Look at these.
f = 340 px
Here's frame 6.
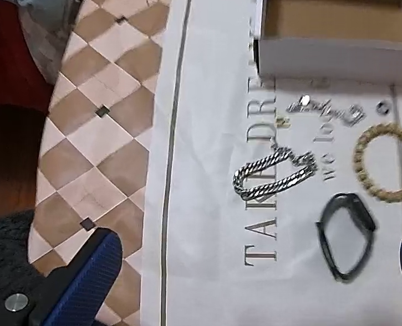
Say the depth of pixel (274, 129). around 317mm
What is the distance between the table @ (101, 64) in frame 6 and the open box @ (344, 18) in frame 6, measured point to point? around 283mm
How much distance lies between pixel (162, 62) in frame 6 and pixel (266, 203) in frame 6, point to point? around 185mm
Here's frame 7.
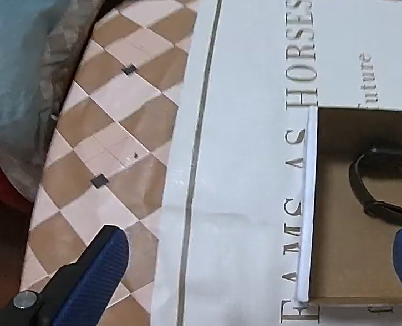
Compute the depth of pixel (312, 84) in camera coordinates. around 285mm
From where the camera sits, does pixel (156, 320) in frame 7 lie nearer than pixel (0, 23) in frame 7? yes
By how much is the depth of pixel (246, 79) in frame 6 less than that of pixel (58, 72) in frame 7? 80mm
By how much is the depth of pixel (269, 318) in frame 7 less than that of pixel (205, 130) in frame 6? 106mm
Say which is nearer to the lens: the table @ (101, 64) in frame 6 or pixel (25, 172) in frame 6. the table @ (101, 64) in frame 6
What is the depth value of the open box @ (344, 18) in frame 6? around 332mm
